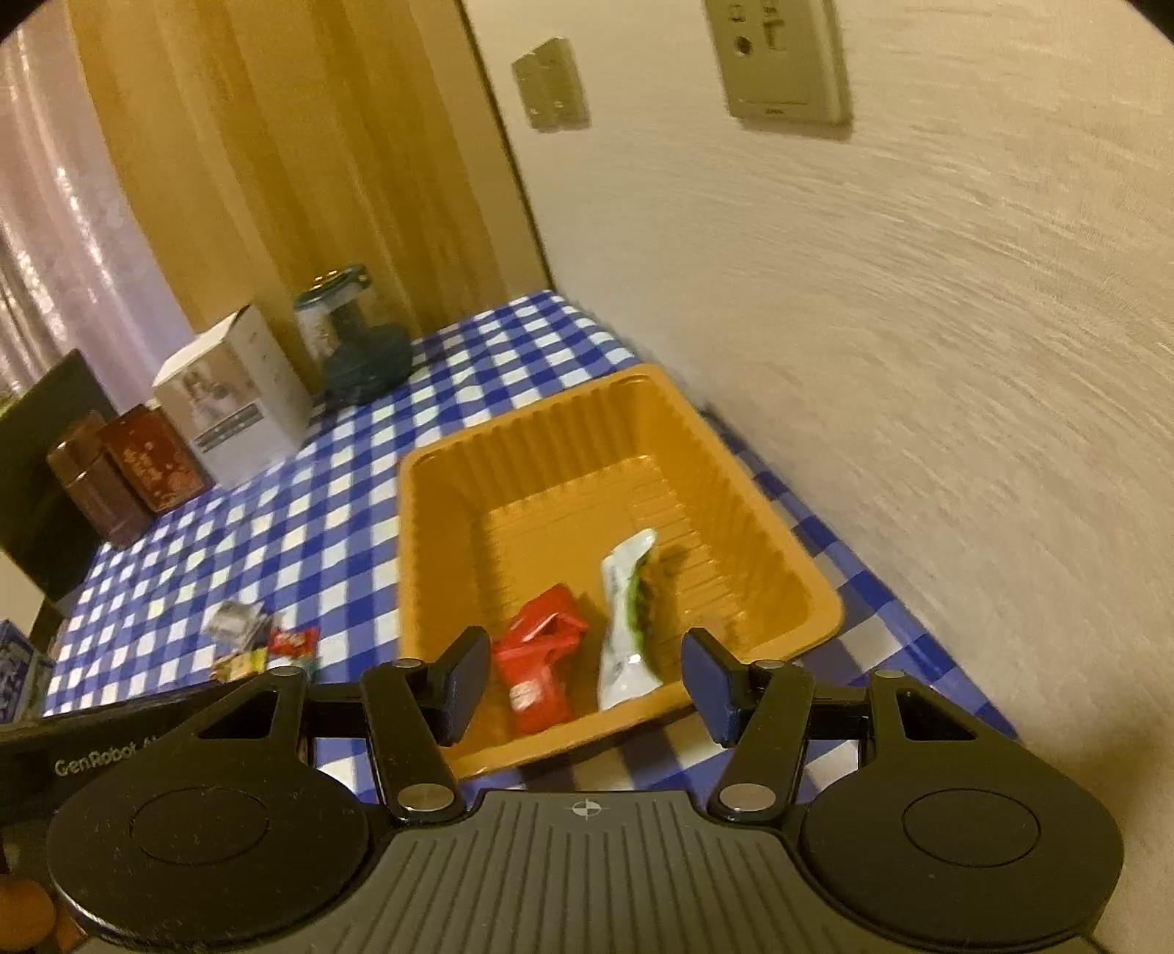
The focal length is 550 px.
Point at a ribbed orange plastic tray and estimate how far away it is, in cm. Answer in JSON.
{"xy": [726, 470], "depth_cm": 31.7}
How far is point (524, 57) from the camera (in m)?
0.420
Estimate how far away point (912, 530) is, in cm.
26.2
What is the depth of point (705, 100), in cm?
24.5
